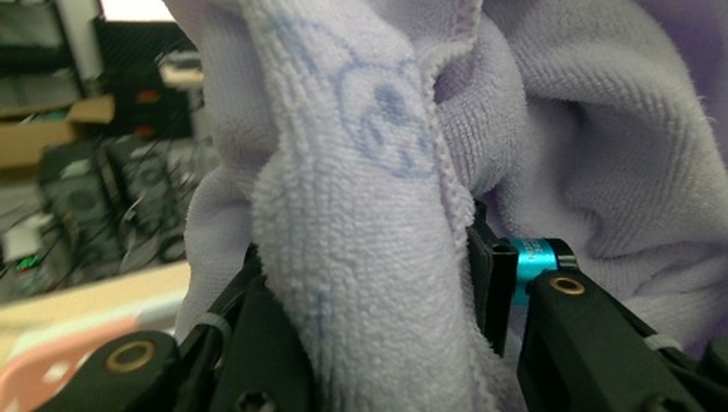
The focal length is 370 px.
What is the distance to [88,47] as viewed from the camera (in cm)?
229.5

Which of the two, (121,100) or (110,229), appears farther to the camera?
(121,100)

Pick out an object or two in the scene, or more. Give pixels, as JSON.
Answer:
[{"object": "towel", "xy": [370, 258]}]

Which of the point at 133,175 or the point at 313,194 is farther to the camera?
the point at 133,175

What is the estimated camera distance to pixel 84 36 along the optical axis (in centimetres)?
227.0

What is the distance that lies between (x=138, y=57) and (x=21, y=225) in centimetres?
145.4

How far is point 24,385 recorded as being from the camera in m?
0.203

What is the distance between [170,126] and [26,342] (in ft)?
8.006

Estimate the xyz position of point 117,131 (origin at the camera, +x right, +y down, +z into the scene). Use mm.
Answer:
(-1551, -470, 2325)

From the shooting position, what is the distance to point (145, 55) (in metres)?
2.343

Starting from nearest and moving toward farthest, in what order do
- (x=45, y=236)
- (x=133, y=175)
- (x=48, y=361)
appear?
1. (x=48, y=361)
2. (x=45, y=236)
3. (x=133, y=175)

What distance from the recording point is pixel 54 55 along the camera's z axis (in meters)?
2.303

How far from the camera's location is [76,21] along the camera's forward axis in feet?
7.303

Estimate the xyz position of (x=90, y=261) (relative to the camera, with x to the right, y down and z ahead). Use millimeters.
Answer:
(-1036, 211, 1396)

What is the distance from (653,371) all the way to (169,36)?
2.860 m

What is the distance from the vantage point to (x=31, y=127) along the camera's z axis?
2.000 metres

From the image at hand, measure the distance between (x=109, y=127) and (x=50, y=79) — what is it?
51.2 cm

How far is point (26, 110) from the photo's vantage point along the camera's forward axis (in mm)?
2209
